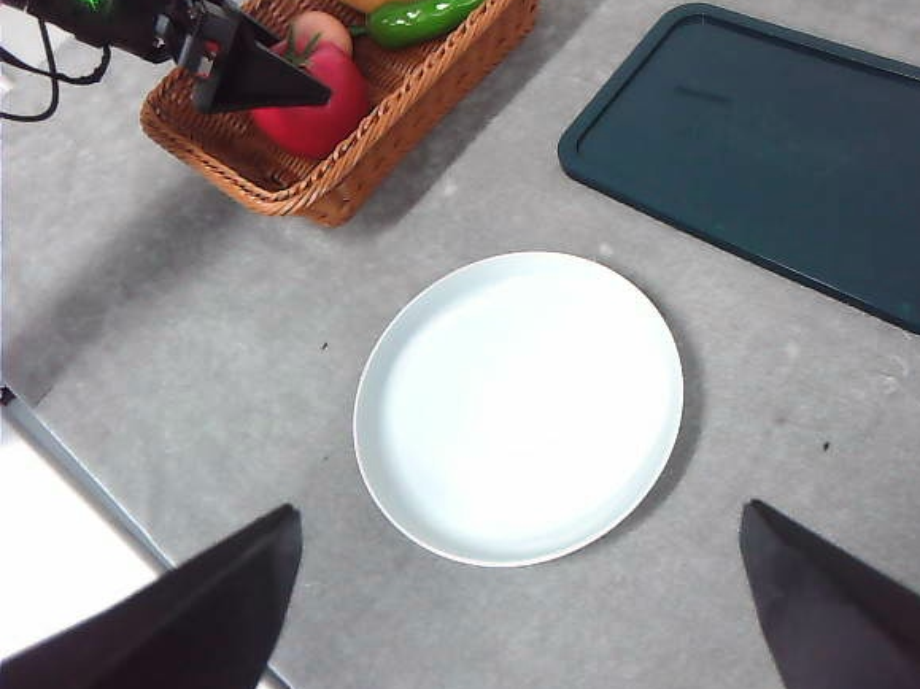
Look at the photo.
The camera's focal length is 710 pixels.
- Suppose the image is mirrored across its vertical midline. Is the tomato at (309, 132) then left or right of centre?
- Right.
- If this image were displayed mirrored, would the tomato at (309, 132) show up on the right or left half?
- Right.
